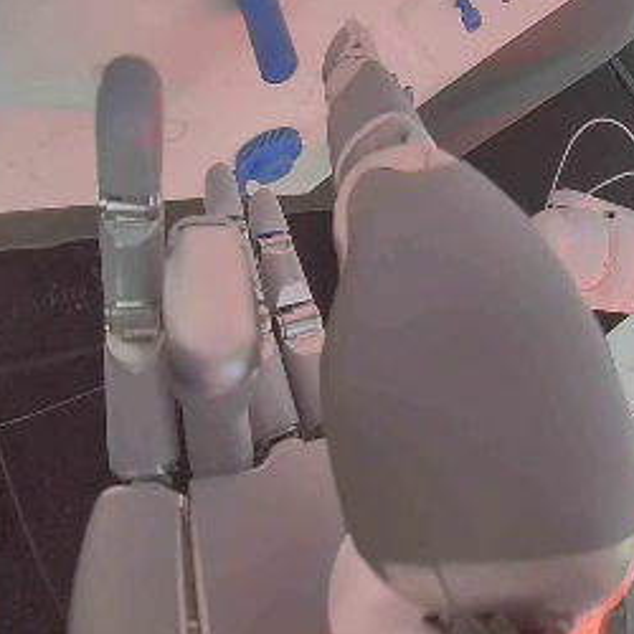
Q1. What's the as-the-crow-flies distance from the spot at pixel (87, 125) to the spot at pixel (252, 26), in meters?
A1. Looks like 0.110 m.

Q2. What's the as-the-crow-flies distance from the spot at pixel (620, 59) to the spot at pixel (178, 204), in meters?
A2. Looks like 0.837 m.

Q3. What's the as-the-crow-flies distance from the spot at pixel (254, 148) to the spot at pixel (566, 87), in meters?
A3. Looks like 0.648 m.

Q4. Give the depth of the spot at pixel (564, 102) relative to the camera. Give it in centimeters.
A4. Maybe 51.5 cm.

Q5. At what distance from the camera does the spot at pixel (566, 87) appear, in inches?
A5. The spot at pixel (566, 87) sits about 19.3 in away.

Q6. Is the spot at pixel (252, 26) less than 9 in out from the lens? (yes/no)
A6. yes

